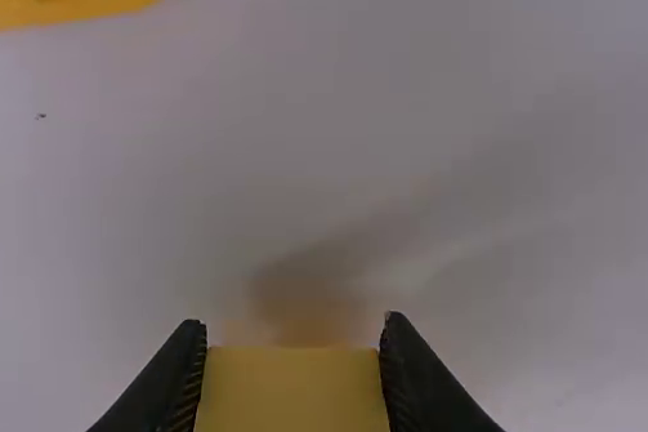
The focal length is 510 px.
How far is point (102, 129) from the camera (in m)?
0.091
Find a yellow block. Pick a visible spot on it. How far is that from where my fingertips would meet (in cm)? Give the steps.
Where the fingertips would meet: at (291, 346), depth: about 9.5 cm
Yellow block: at (276, 405), depth: about 8.2 cm
Forward = object depth - fingertip depth = 8.2 - 9.5 = -1.3 cm
Right of the fingertips: about -0.3 cm
Down from the fingertips: about 0.5 cm
Straight-line distance = sqrt(forward^2 + right^2 + down^2) = sqrt((-1.3)^2 + (-0.3)^2 + 0.5^2) = 1.4 cm
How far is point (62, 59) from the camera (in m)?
0.085
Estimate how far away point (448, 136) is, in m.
0.086
